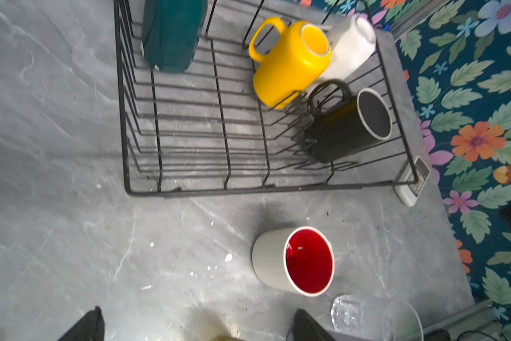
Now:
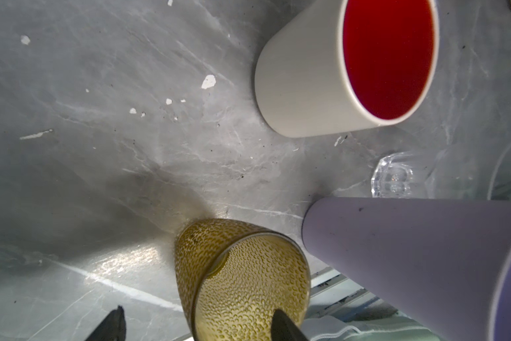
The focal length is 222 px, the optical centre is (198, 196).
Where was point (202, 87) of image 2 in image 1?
[225, 260]
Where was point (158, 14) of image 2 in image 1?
[206, 229]
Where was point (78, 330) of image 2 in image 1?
out of view
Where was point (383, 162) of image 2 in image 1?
[337, 301]
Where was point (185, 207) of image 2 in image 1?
[214, 327]
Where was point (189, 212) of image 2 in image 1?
[216, 331]
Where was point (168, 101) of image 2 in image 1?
[208, 268]
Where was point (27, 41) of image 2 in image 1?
[152, 245]
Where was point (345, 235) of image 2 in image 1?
out of view
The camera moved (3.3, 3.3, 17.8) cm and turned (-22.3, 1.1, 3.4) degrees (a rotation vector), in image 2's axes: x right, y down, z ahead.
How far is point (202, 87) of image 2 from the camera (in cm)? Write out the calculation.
In image 1: (225, 260)
Lens distortion: small, but non-square pixels can throw off triangulation
Estimated depth ≈ 17.3 cm
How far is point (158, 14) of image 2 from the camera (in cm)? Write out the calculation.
In image 1: (206, 229)
Lens distortion: small, but non-square pixels can throw off triangulation
Estimated depth ≈ 15.6 cm
